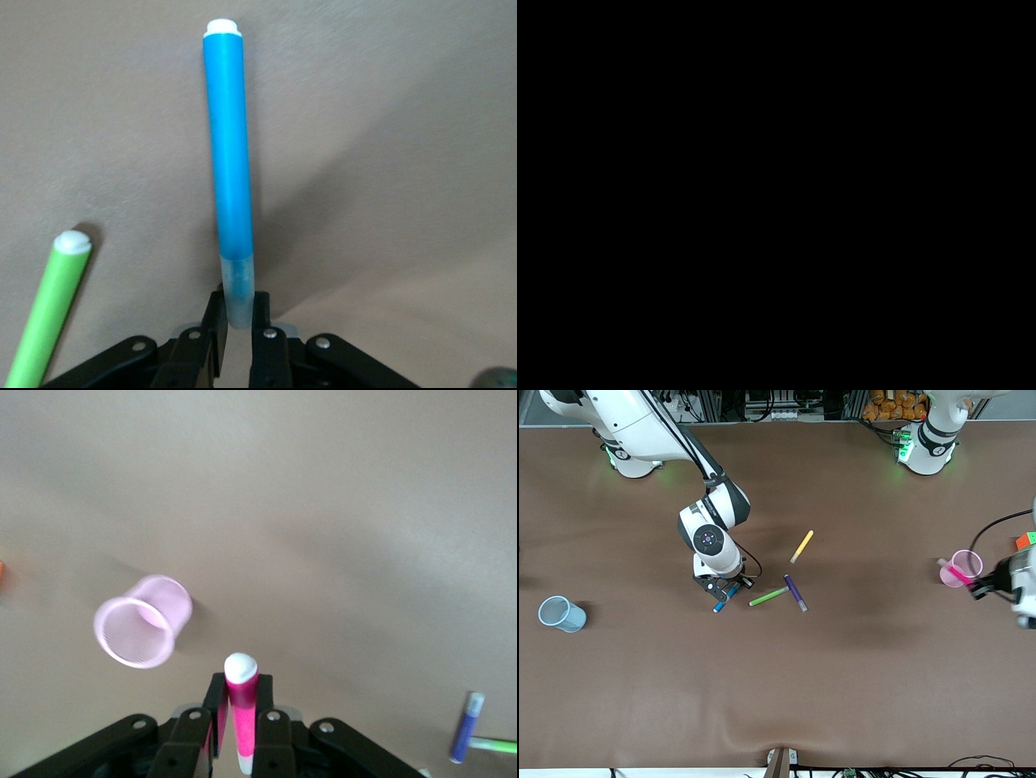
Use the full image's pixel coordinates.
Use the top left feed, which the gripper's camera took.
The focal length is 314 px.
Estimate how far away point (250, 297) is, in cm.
14.3
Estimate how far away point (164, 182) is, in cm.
14.6
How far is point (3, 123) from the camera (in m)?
0.138
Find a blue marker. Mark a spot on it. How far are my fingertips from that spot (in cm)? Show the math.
Where the fingertips would meet: pixel (240, 309), depth ≈ 16.4 cm
Blue marker: pixel (228, 161), depth ≈ 12.0 cm
Ahead = object depth - fingertip depth = 12.0 - 16.4 = -4.4 cm
Right of the fingertips ≈ -0.2 cm
Down from the fingertips ≈ -7.3 cm
Distance = √(ahead² + right² + down²) = √((-4.4)² + (-0.2)² + (-7.3)²) = 8.5 cm
